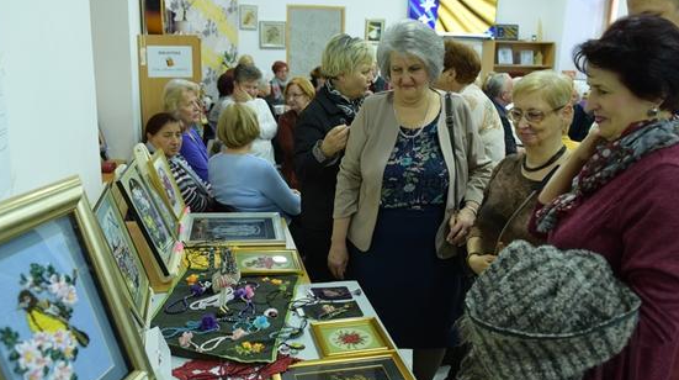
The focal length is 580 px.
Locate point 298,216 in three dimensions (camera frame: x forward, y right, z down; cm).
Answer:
(295, -21, 13)

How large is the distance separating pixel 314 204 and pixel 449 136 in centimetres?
66

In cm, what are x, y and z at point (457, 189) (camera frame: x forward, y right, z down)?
(208, 43, 0)

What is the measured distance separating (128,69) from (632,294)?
3108 millimetres

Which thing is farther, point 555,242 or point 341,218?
point 341,218

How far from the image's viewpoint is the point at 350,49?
2353 mm

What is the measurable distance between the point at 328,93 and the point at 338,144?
12.1 inches

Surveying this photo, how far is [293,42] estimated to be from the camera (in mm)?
9306

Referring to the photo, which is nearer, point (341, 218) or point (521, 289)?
point (521, 289)

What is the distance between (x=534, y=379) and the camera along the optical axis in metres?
1.09

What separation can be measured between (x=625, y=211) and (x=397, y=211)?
1.01m

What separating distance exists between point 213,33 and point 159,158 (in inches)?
232

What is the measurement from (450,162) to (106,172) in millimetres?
1857

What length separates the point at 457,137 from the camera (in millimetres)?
2086

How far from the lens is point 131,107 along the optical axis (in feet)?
11.6

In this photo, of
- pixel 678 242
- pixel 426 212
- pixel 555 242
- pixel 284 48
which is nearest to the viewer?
pixel 678 242

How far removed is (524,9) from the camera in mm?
9904

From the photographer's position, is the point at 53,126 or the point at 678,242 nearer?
the point at 678,242

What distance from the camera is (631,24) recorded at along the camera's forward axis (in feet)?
3.82

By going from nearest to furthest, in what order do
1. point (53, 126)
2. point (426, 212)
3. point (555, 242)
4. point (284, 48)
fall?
point (555, 242)
point (53, 126)
point (426, 212)
point (284, 48)

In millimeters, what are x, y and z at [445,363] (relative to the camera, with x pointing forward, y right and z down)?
(3171, 582, 951)

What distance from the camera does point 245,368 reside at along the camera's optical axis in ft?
4.78

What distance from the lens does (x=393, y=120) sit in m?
2.08
